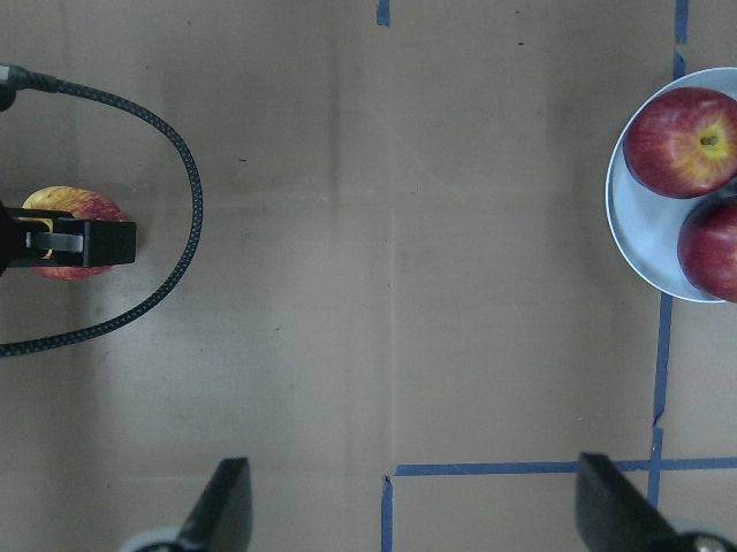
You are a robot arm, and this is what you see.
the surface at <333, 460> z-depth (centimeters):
46
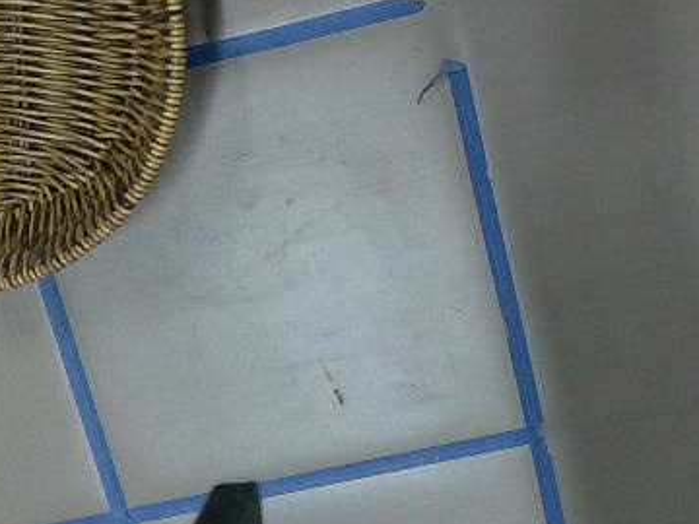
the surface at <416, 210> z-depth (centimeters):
45
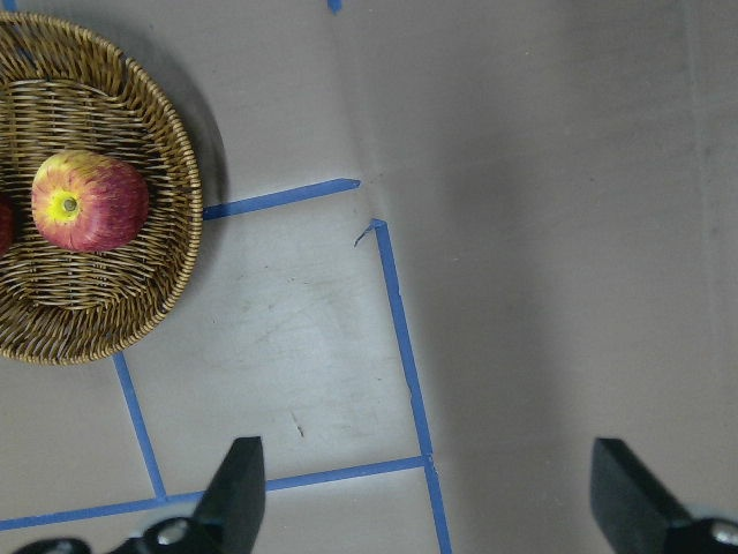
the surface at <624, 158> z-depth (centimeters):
38
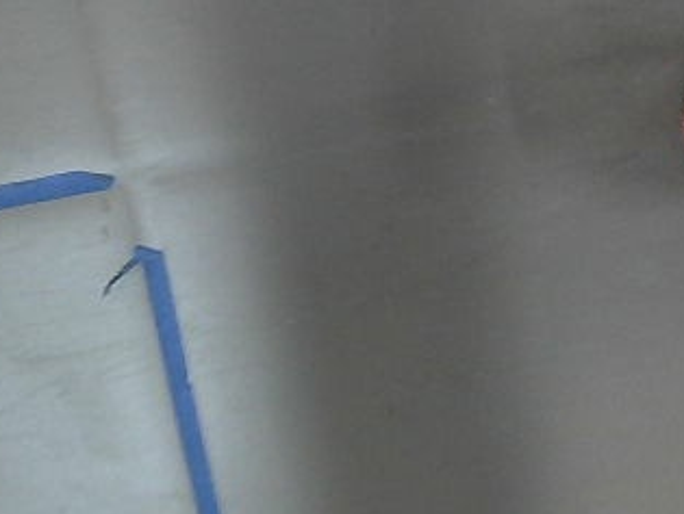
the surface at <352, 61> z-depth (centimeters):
39
